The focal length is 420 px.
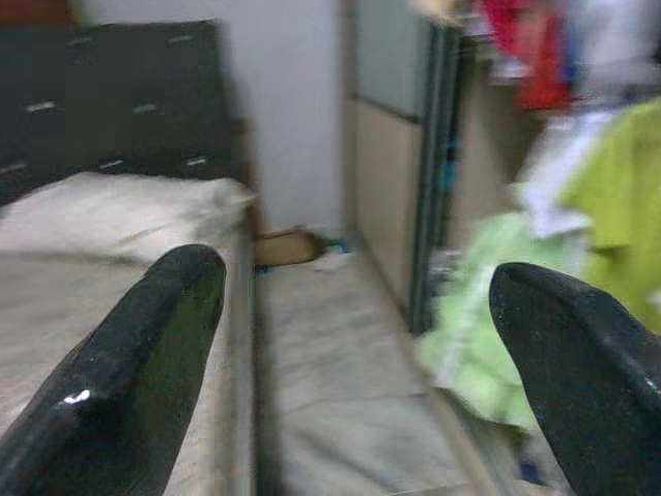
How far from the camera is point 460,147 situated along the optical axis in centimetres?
105.7

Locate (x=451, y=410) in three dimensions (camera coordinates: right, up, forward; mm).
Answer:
(287, -386, 1005)

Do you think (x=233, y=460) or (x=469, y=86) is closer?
(x=233, y=460)

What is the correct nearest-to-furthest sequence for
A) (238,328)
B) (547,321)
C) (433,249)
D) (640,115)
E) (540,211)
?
(547,321) < (640,115) < (540,211) < (238,328) < (433,249)

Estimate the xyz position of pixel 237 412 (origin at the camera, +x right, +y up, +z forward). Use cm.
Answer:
(-15.3, -27.2, 70.3)

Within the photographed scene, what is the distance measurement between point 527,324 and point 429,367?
0.925 meters

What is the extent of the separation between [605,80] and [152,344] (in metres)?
0.720

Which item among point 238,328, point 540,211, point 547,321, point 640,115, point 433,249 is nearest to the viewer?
point 547,321

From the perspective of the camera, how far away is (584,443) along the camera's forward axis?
2.73 inches

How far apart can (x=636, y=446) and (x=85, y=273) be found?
1162 mm

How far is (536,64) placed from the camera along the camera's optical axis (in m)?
0.689

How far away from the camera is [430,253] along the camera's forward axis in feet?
3.741

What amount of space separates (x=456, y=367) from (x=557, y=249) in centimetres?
31.4

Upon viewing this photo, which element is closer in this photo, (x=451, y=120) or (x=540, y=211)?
(x=540, y=211)

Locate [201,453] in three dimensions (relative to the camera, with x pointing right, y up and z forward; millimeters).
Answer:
(-172, -274, 566)

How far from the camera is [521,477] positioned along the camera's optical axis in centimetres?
81.7

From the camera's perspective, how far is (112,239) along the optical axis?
103.8 cm

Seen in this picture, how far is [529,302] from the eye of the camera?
85mm

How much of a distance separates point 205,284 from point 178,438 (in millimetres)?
30

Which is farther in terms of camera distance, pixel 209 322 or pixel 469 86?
pixel 469 86

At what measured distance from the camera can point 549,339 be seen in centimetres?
7.9

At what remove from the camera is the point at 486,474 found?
2.839 feet

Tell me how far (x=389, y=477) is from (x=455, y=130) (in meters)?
0.807
